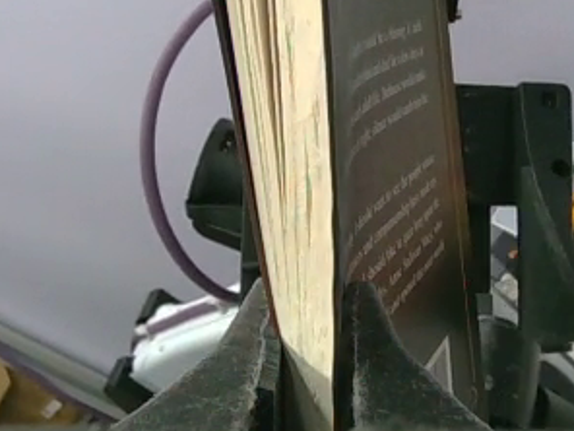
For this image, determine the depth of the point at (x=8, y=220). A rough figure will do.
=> 71 centimeters
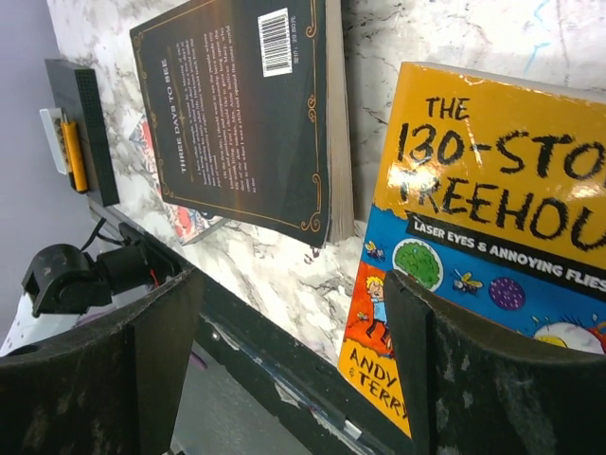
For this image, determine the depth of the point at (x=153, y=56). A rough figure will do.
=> 29 centimeters
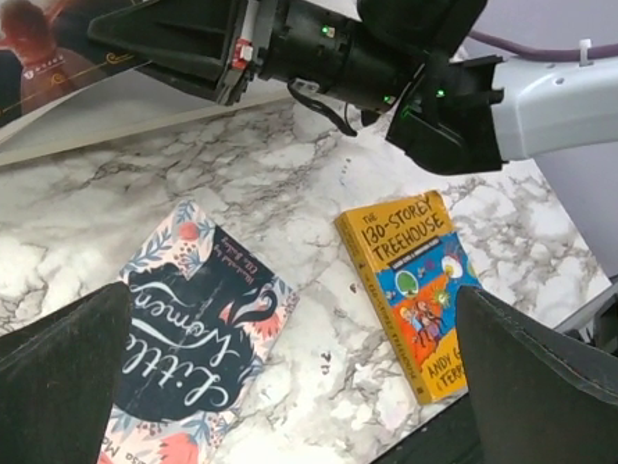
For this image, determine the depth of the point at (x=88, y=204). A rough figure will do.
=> 43 centimeters
